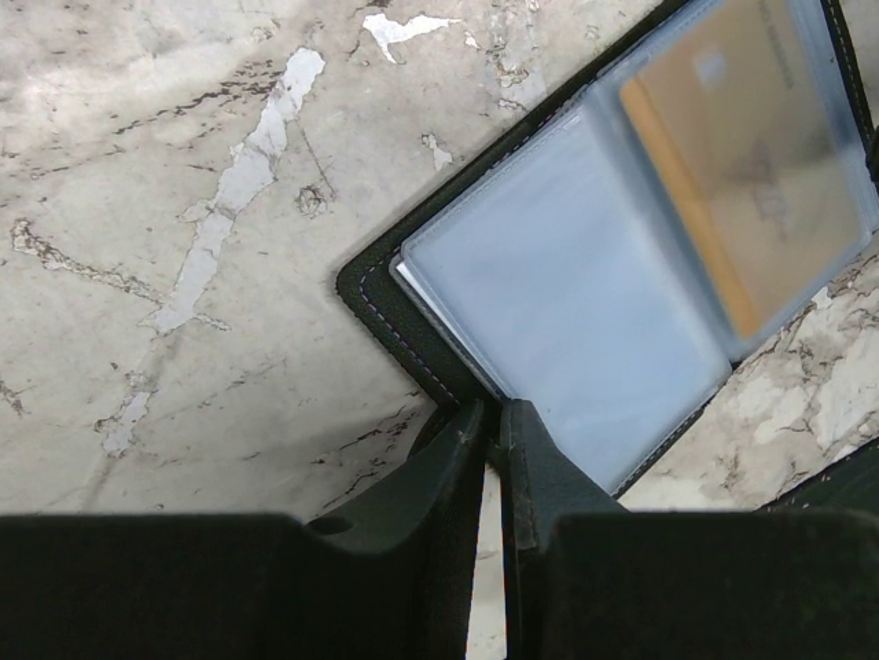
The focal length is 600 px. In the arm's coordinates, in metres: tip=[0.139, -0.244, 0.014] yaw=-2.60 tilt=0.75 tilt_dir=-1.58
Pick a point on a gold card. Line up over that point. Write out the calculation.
Gold card: at (721, 103)
Where the gripper would land: (482, 402)
Gap right in the image ≈ 0.064 m
Gap up in the image ≈ 0.076 m
Image right, in the arm's axes = (cos(yaw), sin(yaw)) = (cos(-2.60), sin(-2.60)) = (-0.857, -0.516)
Image up, in the arm's axes = (-sin(yaw), cos(yaw)) = (0.516, -0.857)
Move = gap right * image right + gap up * image up = 0.064 * (-0.857, -0.516) + 0.076 * (0.516, -0.857) = (-0.016, -0.098) m
New position = tip + move = (0.139, -0.244) + (-0.016, -0.098) = (0.123, -0.342) m
Length of the move = sqrt((-0.016)^2 + (-0.098)^2) = 0.099 m
Lined up to begin with (within 0.02 m)? 0.099 >= 0.02, so no
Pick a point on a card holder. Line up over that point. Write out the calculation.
Card holder: at (625, 274)
Where the gripper would land: (482, 402)
Gap right in the image ≈ 0.038 m
Gap up in the image ≈ 0.032 m
Image right, in the arm's axes = (cos(yaw), sin(yaw)) = (cos(-2.60), sin(-2.60)) = (-0.857, -0.516)
Image up, in the arm's axes = (-sin(yaw), cos(yaw)) = (0.516, -0.857)
Move = gap right * image right + gap up * image up = 0.038 * (-0.857, -0.516) + 0.032 * (0.516, -0.857) = (-0.016, -0.047) m
New position = tip + move = (0.139, -0.244) + (-0.016, -0.047) = (0.123, -0.291) m
Length of the move = sqrt((-0.016)^2 + (-0.047)^2) = 0.050 m
Lined up to begin with (within 0.02 m)? 0.050 >= 0.02, so no
